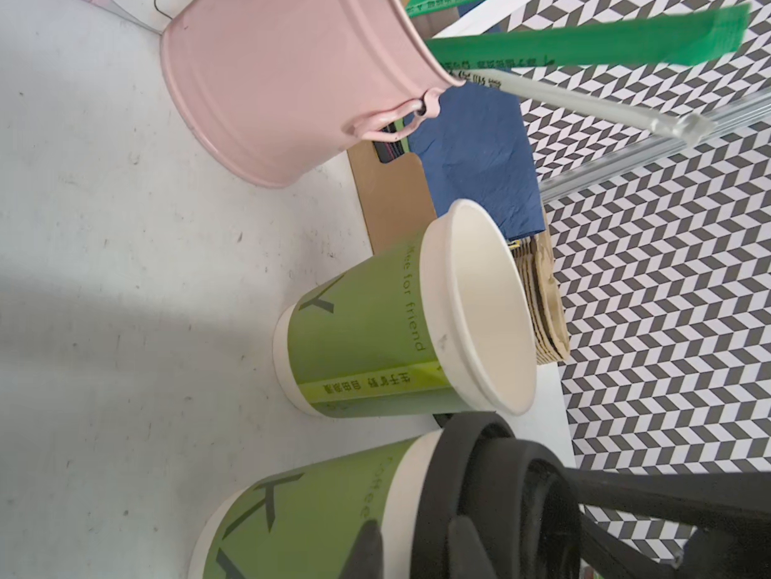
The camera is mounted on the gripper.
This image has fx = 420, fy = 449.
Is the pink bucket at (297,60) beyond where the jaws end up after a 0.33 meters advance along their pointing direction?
no
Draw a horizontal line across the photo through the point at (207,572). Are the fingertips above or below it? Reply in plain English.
The fingertips appear above the point at (207,572) in the photo.
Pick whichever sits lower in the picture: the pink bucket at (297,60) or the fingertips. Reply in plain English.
The fingertips are lower in the picture.
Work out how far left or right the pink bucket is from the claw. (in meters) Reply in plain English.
For the pink bucket: 0.041 meters left.
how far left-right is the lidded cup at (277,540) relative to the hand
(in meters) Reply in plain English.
Roughly 0.039 meters left.
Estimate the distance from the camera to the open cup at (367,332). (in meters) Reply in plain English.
It's roughly 0.184 meters from the lens.
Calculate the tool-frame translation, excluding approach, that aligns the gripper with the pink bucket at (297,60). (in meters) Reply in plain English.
Move the gripper 0.041 meters left and 0.090 meters up.
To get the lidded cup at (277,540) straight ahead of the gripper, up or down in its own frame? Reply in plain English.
In the gripper frame, the vertical direction toward the lidded cup at (277,540) is down.
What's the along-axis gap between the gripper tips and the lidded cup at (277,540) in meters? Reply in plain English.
0.028 meters more.
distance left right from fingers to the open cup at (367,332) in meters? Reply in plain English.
Should be 0.011 meters left.
